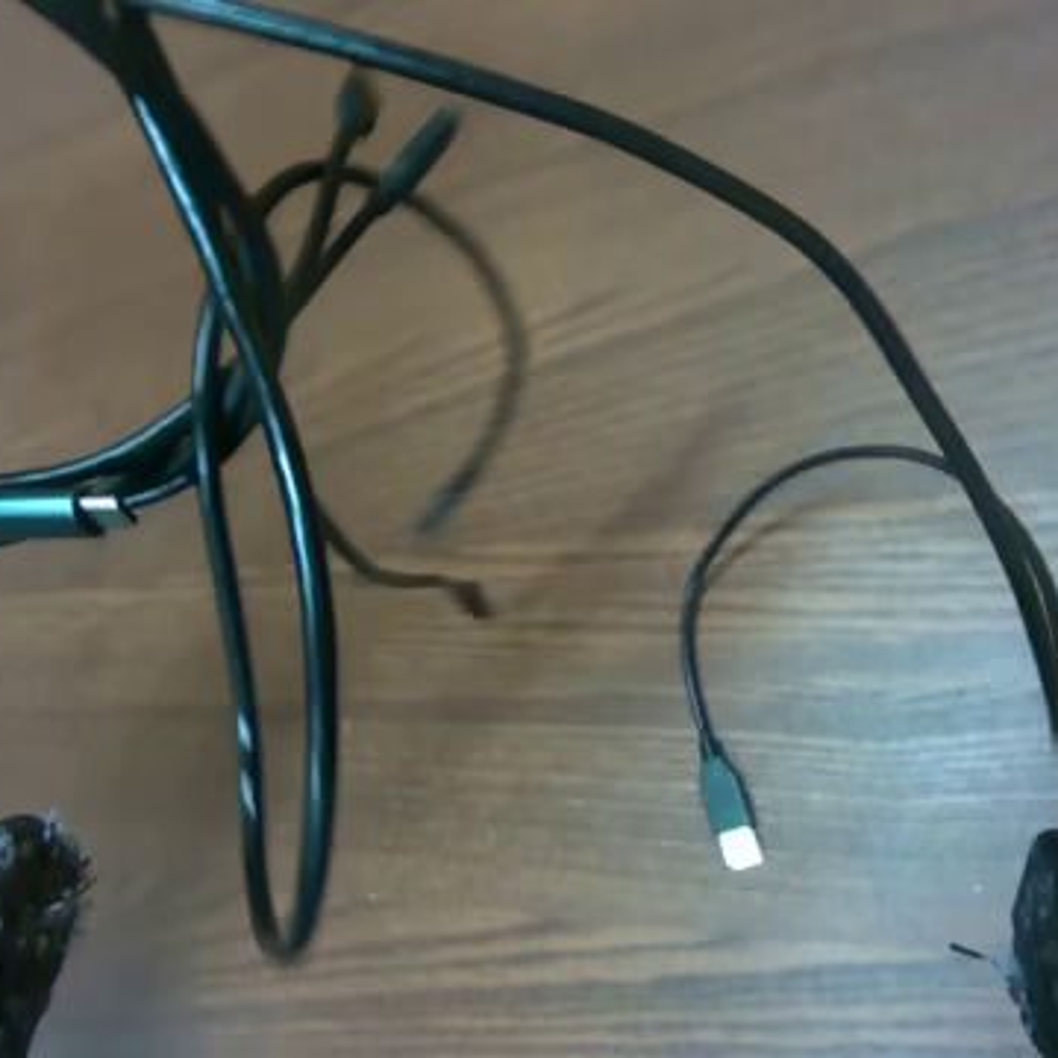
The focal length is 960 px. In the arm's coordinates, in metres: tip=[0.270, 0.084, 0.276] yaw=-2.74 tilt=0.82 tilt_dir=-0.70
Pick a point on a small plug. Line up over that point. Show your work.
Small plug: pixel (721, 789)
Where the gripper would land: (915, 822)
Error right in the picture ~ -0.072 m
Error up in the picture ~ 0.012 m
Picture right, in the arm's axes = (cos(yaw), sin(yaw)) = (cos(-2.74), sin(-2.74)) = (-0.920, -0.391)
Picture up, in the arm's axes = (-sin(yaw), cos(yaw)) = (0.391, -0.920)
Move = error right * picture right + error up * picture up = -0.072 * (-0.920, -0.391) + 0.012 * (0.391, -0.920) = (0.071, 0.017) m
New position = tip + move = (0.270, 0.084) + (0.071, 0.017) = (0.341, 0.101) m
Distance to move = sqrt(0.071**2 + 0.017**2) = 0.073 m
Lined up before moving (within 0.02 m)? 0.073 >= 0.02, so no
